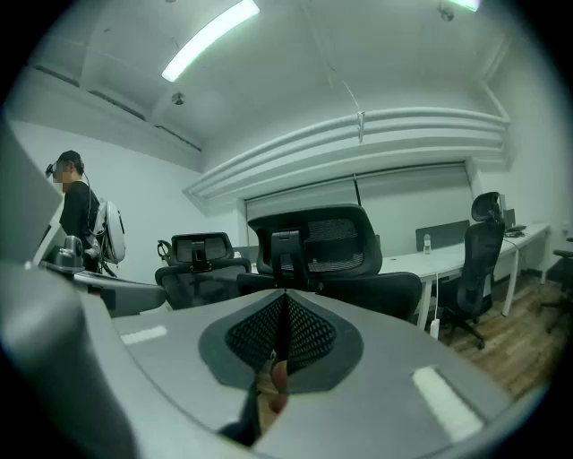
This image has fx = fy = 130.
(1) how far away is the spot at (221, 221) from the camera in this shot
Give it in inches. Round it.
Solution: 89 inches from the camera.
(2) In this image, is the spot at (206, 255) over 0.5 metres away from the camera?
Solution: Yes
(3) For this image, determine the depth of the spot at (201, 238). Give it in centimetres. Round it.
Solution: Estimated at 61 centimetres.
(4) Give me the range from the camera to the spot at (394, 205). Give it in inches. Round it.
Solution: The depth is 54 inches.
